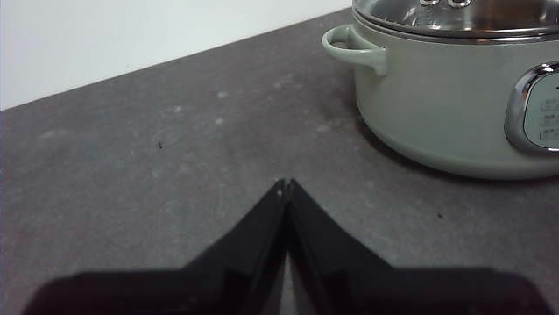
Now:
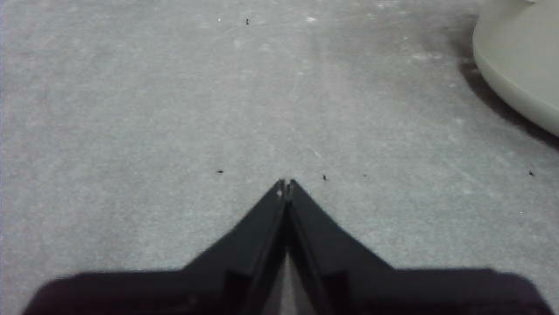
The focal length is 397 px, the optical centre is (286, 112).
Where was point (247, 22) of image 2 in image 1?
[160, 146]
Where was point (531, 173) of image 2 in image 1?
[439, 215]
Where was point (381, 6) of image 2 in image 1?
[278, 85]
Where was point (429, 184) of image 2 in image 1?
hidden
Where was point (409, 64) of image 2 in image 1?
[315, 139]
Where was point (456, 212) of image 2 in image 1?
hidden
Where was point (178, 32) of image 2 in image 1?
[95, 182]
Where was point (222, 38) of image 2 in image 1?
[139, 173]
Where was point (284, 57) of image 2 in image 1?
[203, 173]
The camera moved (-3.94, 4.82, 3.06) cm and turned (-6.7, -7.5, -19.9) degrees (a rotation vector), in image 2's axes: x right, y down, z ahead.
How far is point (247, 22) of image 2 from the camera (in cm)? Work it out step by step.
In image 1: (160, 146)
Lens distortion: small
Corrected for the turn = (160, 146) rotated by (6.7, 7.5, 19.9) degrees = (218, 65)
Parallax in y = 65 - 22 = 43 px
Pixels from centre = 65 - 112 = -47 px
Depth = (focal length * move down - pixels from centre * move ahead) / parallax = (397 * 4.82 - (-47) * 3.06) / 43 = (1913.54 - (-143.82)) / 43 = 2057.36 / 43 = 47.8 cm
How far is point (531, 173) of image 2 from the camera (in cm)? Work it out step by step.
In image 1: (439, 215)
Lens distortion: small
Corrected for the turn = (439, 215) rotated by (6.7, 7.5, 19.9) degrees = (457, 227)
Parallax in x = 457 - 531 = -74 px
Pixels from centre = 457 - 286 = 171 px
Depth = (focal length * move right - pixels from centre * move ahead) / parallax = (397 * (-3.94) - 171 * 3.06) / (-74) = (-1564.18 - 523.26) / (-74) = -2087.44 / (-74) = 28.2 cm
